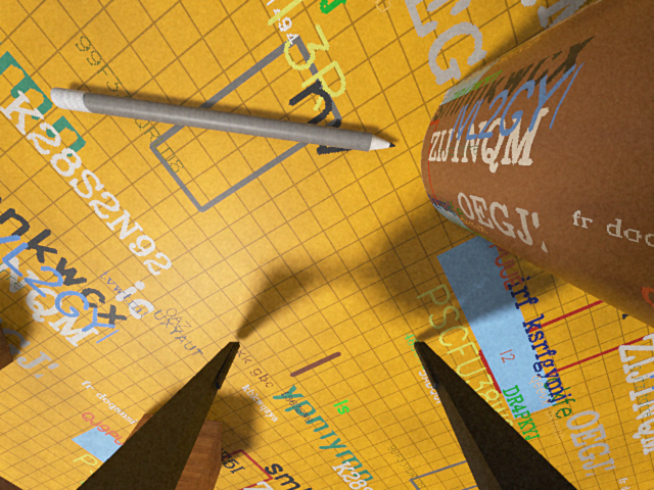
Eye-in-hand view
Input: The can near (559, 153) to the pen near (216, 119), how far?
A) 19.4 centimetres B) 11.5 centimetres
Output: B
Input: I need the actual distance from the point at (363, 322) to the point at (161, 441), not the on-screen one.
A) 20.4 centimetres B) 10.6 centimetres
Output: B
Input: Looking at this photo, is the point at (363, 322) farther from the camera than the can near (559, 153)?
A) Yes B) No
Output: A
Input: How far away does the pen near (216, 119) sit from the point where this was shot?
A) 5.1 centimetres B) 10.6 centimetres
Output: B
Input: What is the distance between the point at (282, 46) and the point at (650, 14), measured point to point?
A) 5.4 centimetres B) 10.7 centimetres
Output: B
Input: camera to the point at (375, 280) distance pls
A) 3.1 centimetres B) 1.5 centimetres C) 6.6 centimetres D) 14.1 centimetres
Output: D
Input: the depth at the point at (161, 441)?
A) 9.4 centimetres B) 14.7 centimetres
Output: A
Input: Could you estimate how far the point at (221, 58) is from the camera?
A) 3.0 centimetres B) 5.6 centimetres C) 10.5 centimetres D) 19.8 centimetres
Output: C
